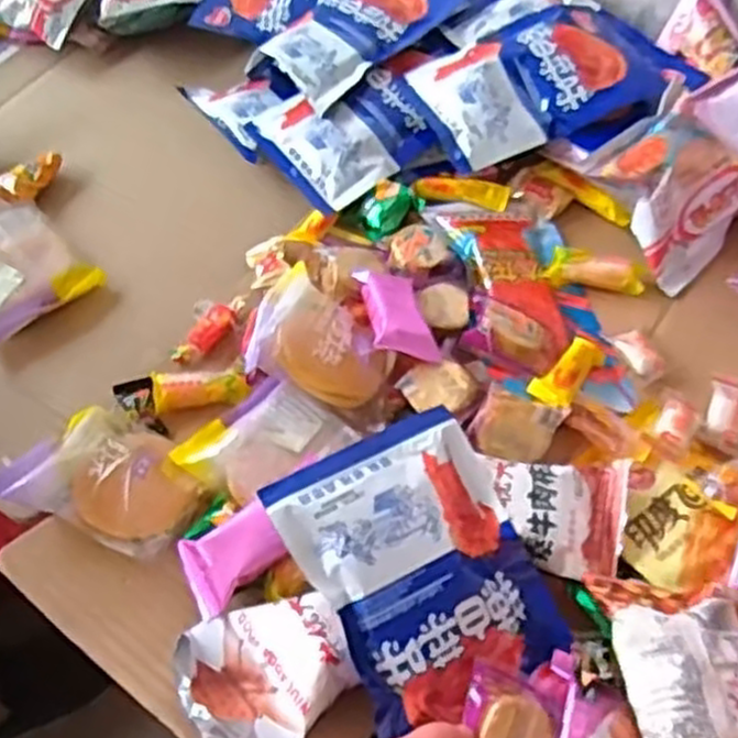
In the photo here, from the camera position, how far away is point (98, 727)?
2.890 ft

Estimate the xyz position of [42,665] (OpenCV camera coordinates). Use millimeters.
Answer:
(-350, 318, 880)

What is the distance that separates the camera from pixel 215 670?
413 millimetres

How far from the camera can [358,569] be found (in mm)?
416

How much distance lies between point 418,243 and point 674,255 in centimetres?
17.5

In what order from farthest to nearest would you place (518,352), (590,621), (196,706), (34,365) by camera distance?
(34,365), (518,352), (590,621), (196,706)

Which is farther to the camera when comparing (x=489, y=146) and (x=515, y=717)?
(x=489, y=146)

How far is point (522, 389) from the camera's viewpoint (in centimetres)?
52.2

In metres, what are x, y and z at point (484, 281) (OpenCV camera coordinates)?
(0.079, -0.060, 0.575)

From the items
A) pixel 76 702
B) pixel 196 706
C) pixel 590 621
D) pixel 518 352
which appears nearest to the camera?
pixel 196 706

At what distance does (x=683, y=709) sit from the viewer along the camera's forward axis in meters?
0.382

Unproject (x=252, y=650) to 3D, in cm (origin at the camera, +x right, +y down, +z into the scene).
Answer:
(-5.9, 14.2, 42.0)

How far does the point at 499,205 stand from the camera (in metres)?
0.632

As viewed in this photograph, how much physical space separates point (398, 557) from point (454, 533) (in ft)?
0.109

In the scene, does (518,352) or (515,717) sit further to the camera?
(518,352)

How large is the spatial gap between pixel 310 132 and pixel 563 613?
39.3 cm

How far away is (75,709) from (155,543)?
21.20 inches

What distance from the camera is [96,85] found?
74.1cm

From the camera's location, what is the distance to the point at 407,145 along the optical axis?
0.637m

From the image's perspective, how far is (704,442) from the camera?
0.520 meters

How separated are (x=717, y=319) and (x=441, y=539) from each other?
0.904ft

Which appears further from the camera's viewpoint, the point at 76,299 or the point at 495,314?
the point at 76,299

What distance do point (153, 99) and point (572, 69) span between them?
14.02 inches
